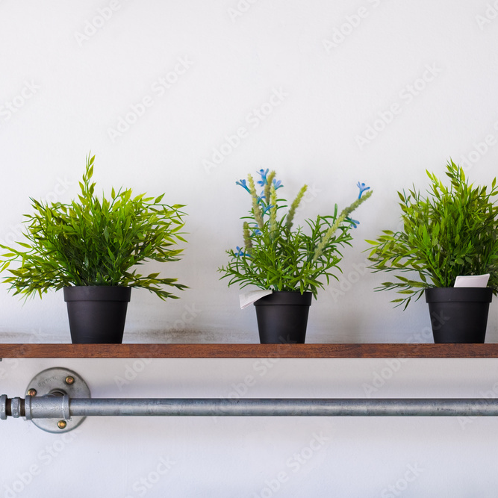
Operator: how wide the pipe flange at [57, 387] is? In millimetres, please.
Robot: 87 millimetres
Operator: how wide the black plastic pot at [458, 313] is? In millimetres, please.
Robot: 75 millimetres
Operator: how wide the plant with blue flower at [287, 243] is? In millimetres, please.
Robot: 194 millimetres
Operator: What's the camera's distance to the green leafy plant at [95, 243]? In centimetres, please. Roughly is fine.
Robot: 117 centimetres
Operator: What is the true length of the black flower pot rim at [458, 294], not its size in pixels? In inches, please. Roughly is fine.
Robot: 3 inches
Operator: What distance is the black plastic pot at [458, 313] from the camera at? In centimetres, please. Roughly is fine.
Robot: 117 centimetres
